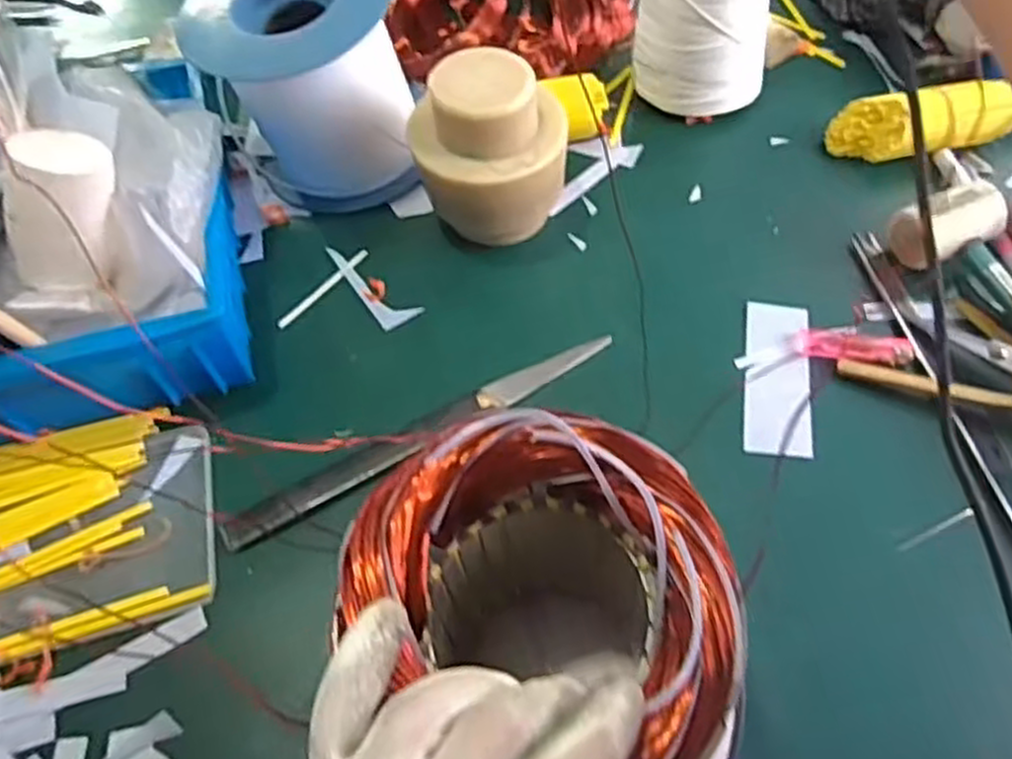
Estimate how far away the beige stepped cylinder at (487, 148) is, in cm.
56.1
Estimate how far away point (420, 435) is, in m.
0.497
